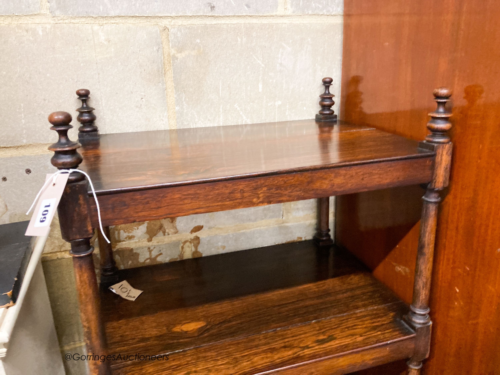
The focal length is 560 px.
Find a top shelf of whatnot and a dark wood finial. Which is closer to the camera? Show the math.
Top shelf of whatnot: pixel (236, 152), depth ≈ 84.5 cm
Dark wood finial: pixel (64, 143), depth ≈ 66.7 cm
Compare the depths: 66.7 < 84.5
Closer: dark wood finial
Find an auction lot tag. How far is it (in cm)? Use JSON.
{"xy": [47, 206], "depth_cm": 65.2}
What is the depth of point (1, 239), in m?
0.93
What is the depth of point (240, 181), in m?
0.72
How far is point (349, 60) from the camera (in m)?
1.10
